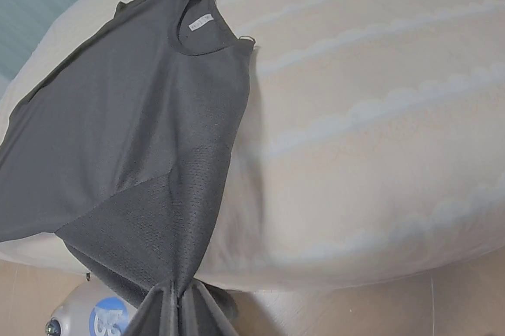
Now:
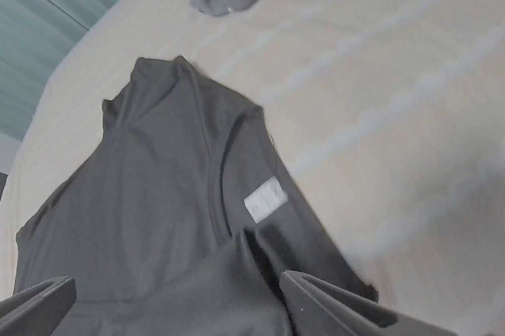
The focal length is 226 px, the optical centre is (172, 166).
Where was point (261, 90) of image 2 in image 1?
[222, 0]
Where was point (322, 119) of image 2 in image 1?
[256, 10]
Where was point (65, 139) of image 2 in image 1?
[63, 56]
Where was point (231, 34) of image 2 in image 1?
out of view
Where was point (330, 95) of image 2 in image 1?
out of view
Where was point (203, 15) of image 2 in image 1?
out of view
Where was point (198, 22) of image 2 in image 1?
out of view
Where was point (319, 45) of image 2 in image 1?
out of view
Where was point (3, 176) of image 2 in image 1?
out of view
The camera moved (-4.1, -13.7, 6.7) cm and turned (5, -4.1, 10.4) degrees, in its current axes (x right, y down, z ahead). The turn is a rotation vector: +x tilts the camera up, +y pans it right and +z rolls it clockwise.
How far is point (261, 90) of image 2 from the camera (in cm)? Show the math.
In image 1: (222, 0)
Lens distortion: too large to triangulate
Depth ≈ 21.0 cm
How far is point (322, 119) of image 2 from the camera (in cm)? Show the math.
In image 1: (256, 10)
Lens distortion: too large to triangulate
Depth ≈ 16.0 cm
